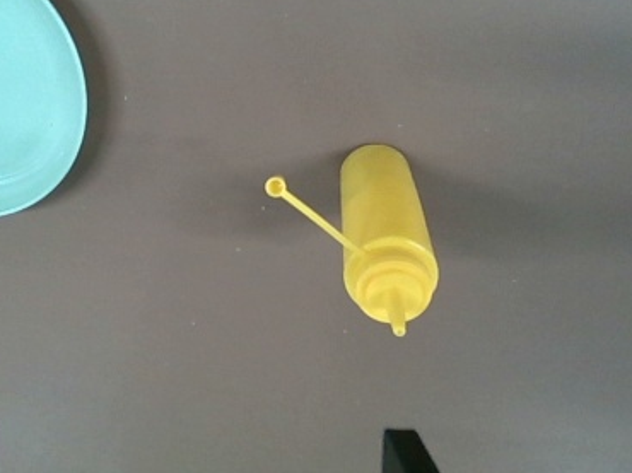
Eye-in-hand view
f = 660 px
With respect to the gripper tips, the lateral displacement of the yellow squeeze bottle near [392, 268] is 9 centimeters to the right.
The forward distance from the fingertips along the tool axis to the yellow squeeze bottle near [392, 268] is 16 centimeters.
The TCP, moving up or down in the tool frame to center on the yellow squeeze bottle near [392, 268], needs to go 1 centimeter up.
